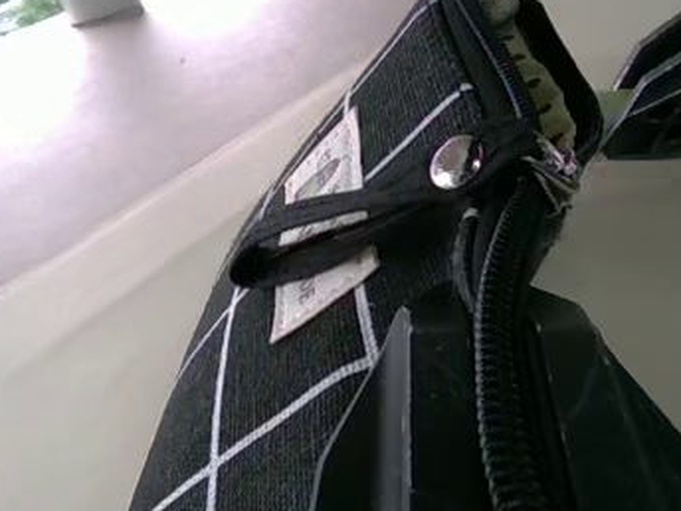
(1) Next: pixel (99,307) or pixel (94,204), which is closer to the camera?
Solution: pixel (99,307)
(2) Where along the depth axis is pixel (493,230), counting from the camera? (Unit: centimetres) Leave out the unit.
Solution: 9.5
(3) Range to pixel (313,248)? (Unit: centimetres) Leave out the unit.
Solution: 13.8
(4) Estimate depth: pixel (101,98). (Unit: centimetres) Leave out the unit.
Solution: 47.8
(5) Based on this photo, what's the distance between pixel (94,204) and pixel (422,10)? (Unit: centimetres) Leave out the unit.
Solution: 22.7
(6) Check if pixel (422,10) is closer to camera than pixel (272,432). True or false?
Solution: false
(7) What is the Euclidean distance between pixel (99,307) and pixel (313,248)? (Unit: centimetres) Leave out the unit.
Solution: 15.1
